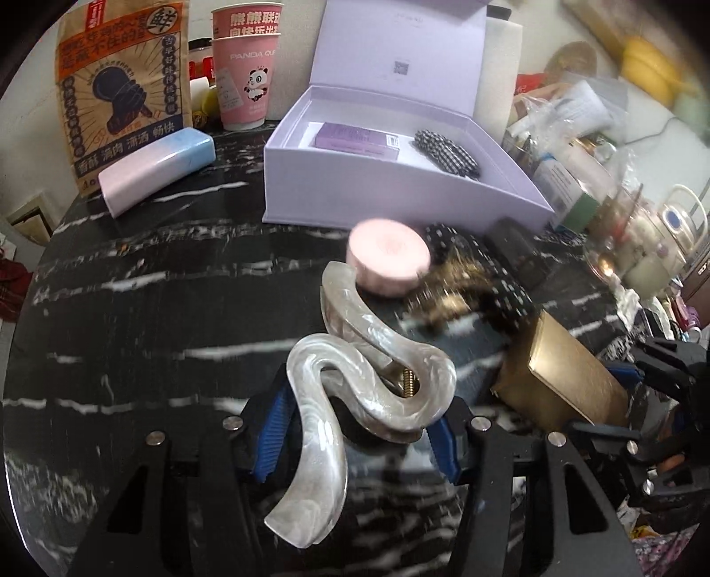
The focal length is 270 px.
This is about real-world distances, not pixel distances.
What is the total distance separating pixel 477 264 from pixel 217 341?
16.1 cm

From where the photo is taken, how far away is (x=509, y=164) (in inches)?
8.85

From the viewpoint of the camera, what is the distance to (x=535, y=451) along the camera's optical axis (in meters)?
0.062

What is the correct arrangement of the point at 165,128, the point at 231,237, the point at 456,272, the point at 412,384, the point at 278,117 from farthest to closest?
the point at 278,117, the point at 165,128, the point at 231,237, the point at 456,272, the point at 412,384

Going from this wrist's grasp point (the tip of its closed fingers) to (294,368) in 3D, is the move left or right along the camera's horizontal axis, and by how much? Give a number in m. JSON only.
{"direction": "left", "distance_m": 0.021}

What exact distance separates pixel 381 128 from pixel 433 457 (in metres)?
0.372

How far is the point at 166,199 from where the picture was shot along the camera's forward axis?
188mm

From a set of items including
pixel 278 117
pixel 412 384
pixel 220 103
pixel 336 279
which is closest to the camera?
pixel 412 384

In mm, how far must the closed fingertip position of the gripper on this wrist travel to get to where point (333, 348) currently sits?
34

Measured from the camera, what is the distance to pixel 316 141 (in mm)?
253

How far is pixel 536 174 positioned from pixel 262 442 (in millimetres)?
453

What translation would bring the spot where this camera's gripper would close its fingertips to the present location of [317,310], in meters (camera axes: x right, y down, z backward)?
(-0.020, -0.029, -0.022)

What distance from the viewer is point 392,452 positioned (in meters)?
0.114

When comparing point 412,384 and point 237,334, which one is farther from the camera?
point 237,334

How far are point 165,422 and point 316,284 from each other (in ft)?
0.383

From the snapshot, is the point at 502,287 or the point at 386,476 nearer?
the point at 386,476

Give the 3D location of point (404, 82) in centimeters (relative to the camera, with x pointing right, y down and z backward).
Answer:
(6.6, -28.3, -26.7)

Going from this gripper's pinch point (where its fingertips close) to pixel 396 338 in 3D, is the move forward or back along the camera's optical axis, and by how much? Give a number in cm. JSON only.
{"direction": "back", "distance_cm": 2.2}

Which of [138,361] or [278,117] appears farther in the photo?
[278,117]

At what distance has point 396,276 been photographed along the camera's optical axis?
148mm

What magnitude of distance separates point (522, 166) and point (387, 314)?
0.354 m

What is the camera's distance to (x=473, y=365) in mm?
148

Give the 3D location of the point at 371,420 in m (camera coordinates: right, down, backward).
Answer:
(0.006, 0.043, -0.091)

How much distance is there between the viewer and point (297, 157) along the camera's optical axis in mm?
147

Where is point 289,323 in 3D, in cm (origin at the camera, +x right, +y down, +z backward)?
(-3.5, 1.3, -14.5)

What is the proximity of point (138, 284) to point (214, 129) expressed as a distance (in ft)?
0.869

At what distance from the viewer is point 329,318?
0.398 ft
